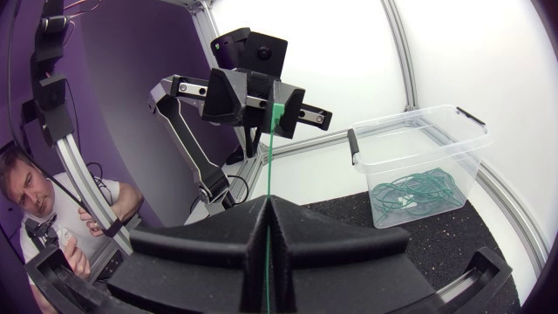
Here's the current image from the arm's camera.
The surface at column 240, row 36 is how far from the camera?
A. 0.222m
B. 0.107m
A. 0.222m
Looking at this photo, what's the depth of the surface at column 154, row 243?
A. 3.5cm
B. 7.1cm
A. 3.5cm
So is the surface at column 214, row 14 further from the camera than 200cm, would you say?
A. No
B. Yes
A. No
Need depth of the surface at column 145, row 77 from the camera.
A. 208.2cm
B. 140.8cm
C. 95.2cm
B. 140.8cm
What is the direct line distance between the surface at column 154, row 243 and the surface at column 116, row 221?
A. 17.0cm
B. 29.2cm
B. 29.2cm
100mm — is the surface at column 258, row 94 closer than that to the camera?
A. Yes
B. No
B. No
